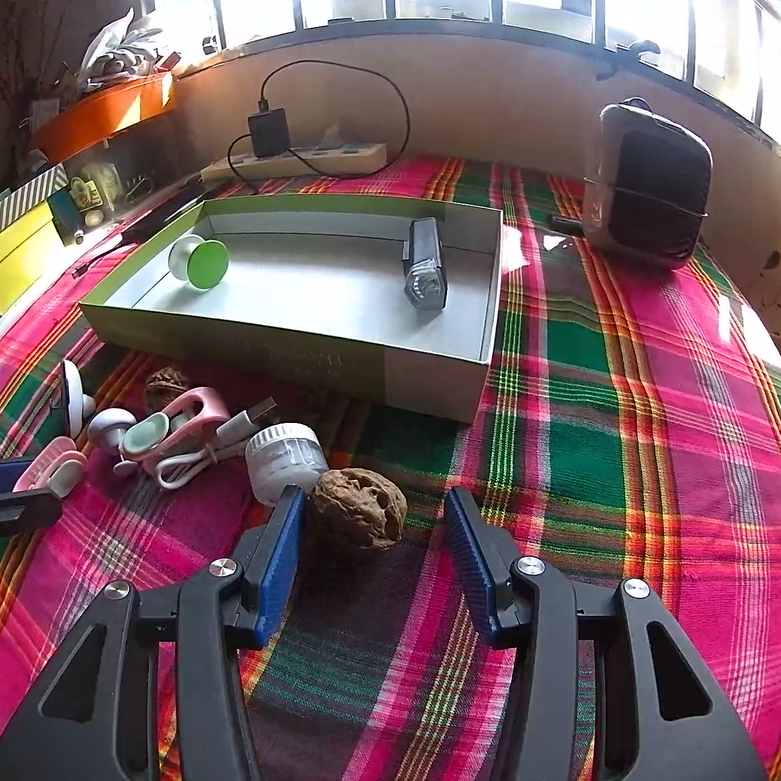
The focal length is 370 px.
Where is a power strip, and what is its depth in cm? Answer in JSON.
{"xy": [356, 158], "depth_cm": 36.3}
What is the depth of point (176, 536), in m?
0.124
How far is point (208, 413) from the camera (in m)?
0.135
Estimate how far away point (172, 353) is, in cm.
18.0
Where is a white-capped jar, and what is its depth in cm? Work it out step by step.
Position in the image: (283, 454)
Endpoints: (249, 476), (319, 445)
Size in pixels = sqrt((319 - 249)**2 + (476 - 445)**2) = 77 px
Real size ~ 2.6 cm
Depth = focal length * real size / size in pixels = 370 * 2.6 / 77 = 12.5 cm
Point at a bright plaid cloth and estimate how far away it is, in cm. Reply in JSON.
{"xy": [630, 440], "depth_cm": 13.8}
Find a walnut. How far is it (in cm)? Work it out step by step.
Position in the image: (356, 508)
Endpoints: (310, 503), (405, 515)
Size in pixels = sqrt((405 - 310)**2 + (515 - 503)**2) = 96 px
Real size ~ 2.9 cm
Depth = focal length * real size / size in pixels = 370 * 2.9 / 96 = 11.2 cm
